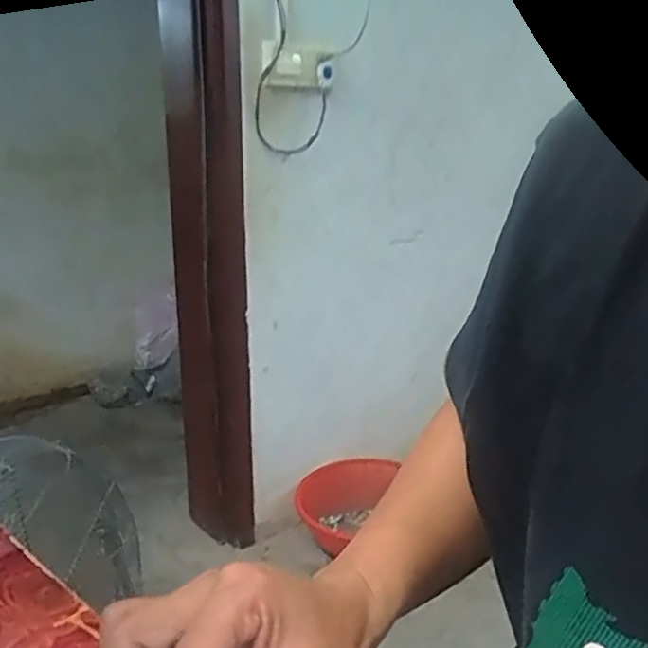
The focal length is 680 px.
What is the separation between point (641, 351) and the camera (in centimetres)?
22.8

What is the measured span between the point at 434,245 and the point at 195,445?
2.813 ft

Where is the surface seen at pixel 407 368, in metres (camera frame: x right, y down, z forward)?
(0.244, 0.128, 1.970)

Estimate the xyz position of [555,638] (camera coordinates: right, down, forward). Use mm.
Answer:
(86, 116, 250)

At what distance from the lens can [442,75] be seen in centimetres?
171.0

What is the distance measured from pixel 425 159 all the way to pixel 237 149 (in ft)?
2.034

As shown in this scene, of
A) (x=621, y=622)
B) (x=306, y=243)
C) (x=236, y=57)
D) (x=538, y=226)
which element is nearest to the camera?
(x=621, y=622)

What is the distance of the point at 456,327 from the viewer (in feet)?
6.676

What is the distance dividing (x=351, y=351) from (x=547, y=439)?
5.093 feet

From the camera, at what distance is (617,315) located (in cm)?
23.8

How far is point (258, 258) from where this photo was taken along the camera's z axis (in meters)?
1.487

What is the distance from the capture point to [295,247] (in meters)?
1.568

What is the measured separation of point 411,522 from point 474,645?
45.8cm

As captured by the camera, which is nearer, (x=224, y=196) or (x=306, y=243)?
(x=224, y=196)

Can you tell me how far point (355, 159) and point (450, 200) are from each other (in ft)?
1.318

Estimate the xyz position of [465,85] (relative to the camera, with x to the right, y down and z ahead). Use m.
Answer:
(0.371, -0.623, 1.769)

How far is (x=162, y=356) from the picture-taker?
2.700 m

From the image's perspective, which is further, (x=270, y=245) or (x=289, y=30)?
(x=270, y=245)

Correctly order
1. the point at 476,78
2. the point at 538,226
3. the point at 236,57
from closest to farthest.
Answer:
the point at 538,226 → the point at 236,57 → the point at 476,78

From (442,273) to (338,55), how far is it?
30.14 inches

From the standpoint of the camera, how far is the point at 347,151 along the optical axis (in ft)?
5.134

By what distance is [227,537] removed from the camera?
1718mm

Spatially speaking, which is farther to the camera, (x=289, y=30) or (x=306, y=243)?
(x=306, y=243)
